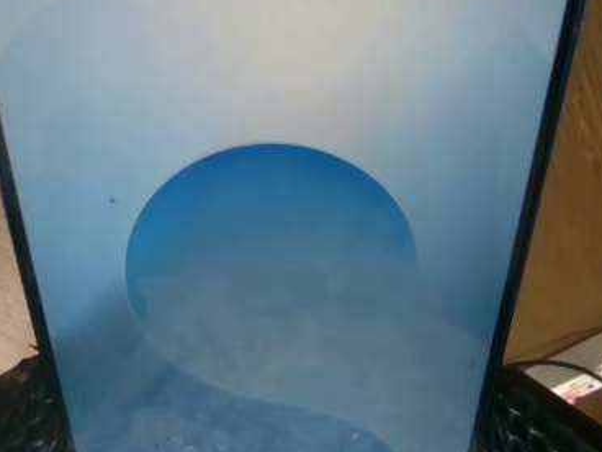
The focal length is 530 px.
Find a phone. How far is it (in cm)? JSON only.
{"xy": [272, 77], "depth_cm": 6.7}
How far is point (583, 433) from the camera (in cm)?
6.9
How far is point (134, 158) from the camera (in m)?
0.071
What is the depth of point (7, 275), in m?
0.266
